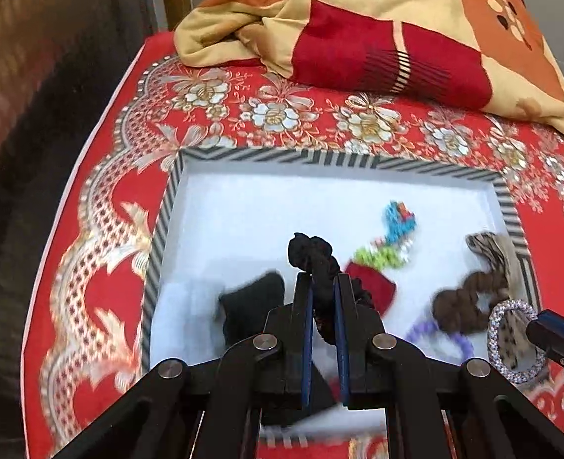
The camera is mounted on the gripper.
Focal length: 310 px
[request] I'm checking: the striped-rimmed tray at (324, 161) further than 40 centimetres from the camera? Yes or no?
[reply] No.
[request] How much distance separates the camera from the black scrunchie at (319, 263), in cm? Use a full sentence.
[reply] The black scrunchie at (319, 263) lies at roughly 12.9 centimetres from the camera.
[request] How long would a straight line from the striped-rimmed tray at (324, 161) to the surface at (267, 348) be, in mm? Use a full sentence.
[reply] The 3D distance between the striped-rimmed tray at (324, 161) and the surface at (267, 348) comes to 217 millimetres.
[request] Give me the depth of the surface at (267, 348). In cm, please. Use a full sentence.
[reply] In camera coordinates, the surface at (267, 348) has a depth of 7.8 centimetres.
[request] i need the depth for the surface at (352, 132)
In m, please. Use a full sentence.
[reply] From the lens, the surface at (352, 132) is about 0.319 metres away.
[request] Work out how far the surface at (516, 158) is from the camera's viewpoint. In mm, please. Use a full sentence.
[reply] Seen from the camera, the surface at (516, 158) lies at a depth of 326 millimetres.
